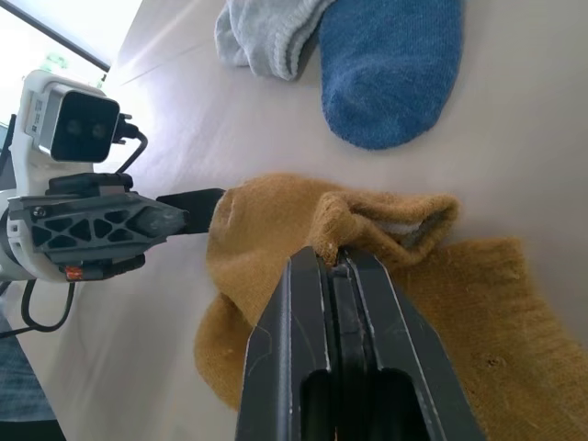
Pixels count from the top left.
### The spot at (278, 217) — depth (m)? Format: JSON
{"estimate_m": 0.164}

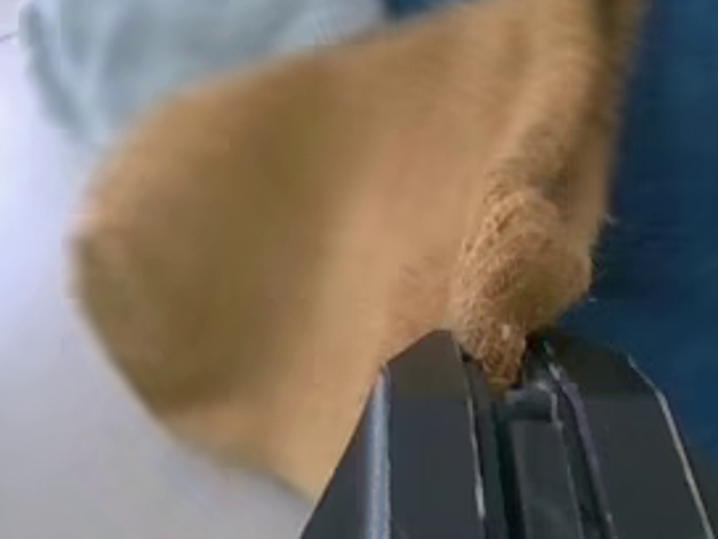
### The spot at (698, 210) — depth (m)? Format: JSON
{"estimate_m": 0.149}

